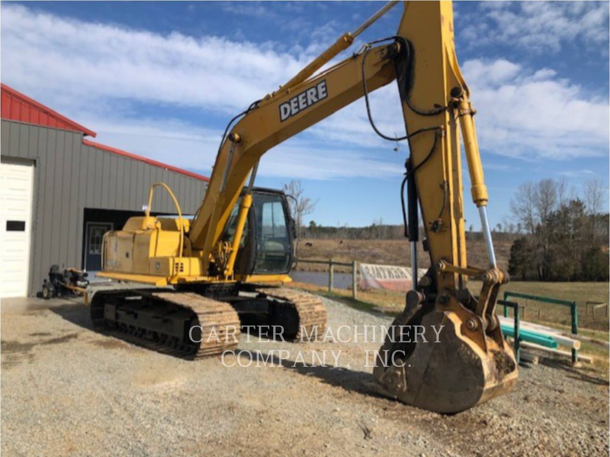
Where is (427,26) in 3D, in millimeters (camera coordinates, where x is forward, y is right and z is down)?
(4730, 1216, -2009)

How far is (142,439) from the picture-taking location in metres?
3.87

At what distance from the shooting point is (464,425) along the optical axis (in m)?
4.13

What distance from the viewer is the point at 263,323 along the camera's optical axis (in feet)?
28.1

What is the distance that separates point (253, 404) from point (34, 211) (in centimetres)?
1061

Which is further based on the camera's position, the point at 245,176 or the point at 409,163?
the point at 245,176

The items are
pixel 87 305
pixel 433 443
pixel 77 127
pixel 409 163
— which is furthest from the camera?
pixel 77 127

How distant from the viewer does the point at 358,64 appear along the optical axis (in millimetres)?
5266

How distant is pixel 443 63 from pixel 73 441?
467cm

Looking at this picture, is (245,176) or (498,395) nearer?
(498,395)

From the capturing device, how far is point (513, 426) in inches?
163

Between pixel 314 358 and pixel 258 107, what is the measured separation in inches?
141

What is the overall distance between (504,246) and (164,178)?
39.0 meters

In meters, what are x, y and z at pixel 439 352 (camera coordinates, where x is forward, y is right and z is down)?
(4.24, 1.20, 1.10)

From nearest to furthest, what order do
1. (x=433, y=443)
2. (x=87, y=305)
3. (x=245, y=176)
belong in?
(x=433, y=443) → (x=245, y=176) → (x=87, y=305)

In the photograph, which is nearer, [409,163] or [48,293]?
[409,163]

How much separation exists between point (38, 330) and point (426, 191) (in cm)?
732

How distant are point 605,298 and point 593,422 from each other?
21.4m

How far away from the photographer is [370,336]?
27.7 feet

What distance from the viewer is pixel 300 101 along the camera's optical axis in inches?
231

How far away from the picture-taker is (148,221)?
8148 mm

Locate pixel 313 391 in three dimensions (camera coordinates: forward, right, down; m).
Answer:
(5.14, 0.09, 1.76)

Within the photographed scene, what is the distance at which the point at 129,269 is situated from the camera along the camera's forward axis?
8.16 m
